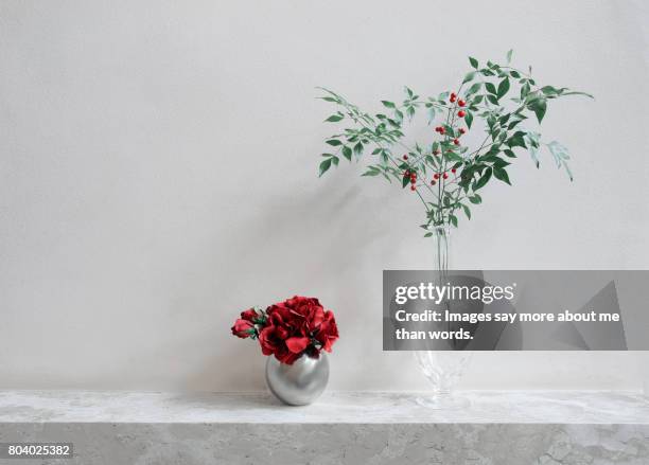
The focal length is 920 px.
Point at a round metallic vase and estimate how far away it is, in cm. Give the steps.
Pixel: (297, 379)
Edge pixels: (266, 382), (328, 375)
Size in pixels = sqrt((328 - 266)**2 + (382 - 375)**2) = 62 px
Physical size ~ 9.4 cm
Depth = focal length * physical size / size in pixels = 920 * 9.4 / 62 = 139.5 cm
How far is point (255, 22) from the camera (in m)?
1.534
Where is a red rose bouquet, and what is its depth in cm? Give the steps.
Pixel: (290, 328)
Edge pixels: (232, 327), (337, 329)
Size in pixels = sqrt((337 - 232)**2 + (329 - 327)**2) = 105 px
Physical size ~ 16.0 cm
Depth = focal length * physical size / size in pixels = 920 * 16.0 / 105 = 140.2 cm
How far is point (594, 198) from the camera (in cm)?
154.5
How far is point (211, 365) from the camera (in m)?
1.516
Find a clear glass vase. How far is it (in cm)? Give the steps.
Pixel: (436, 358)
Edge pixels: (440, 227), (442, 407)
Size in pixels = sqrt((442 - 440)**2 + (407 - 227)**2) = 180 px
Physical size ~ 28.3 cm
Depth = focal length * physical size / size in pixels = 920 * 28.3 / 180 = 144.6 cm
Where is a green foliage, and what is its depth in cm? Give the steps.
Pixel: (445, 147)
Edge pixels: (320, 162), (592, 96)
Size in pixels = sqrt((592 - 320)**2 + (162 - 96)**2) = 280 px
Physical size ~ 44.6 cm
Depth = focal length * physical size / size in pixels = 920 * 44.6 / 280 = 146.5 cm
